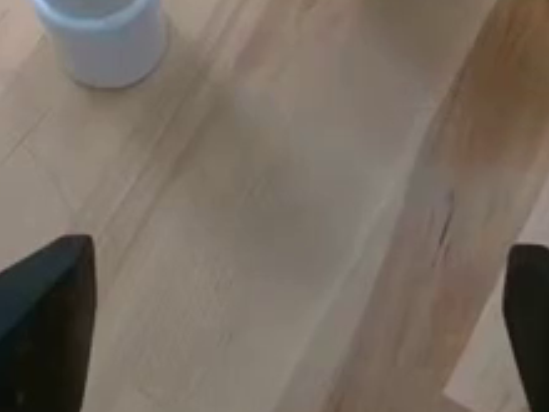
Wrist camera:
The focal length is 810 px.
If I'm looking through this camera, how far away is the spot at pixel (512, 73)?
a) 0.646 m
b) 0.289 m
c) 0.432 m
d) 0.964 m
=> b)
Depth to the spot at pixel (380, 383), please.
a) 0.263 m
b) 0.558 m
=> a)
Which is at a greater distance from the camera, the spot at pixel (547, 171) or the spot at pixel (76, 31)?
a) the spot at pixel (547, 171)
b) the spot at pixel (76, 31)
=> a)
Depth reading at the spot at pixel (405, 350)?
a) 0.144 m
b) 0.265 m
=> b)
Need depth of the spot at pixel (128, 86) from the camera.
a) 0.419 m
b) 0.279 m
=> b)
What distance is the spot at pixel (373, 338) from the camera at?
a) 0.266 m
b) 0.134 m
=> a)
how far is the spot at pixel (512, 73) from the spot at pixel (405, 350) in real life
a) 0.064 m
b) 0.106 m
c) 0.038 m
d) 0.023 m
=> b)
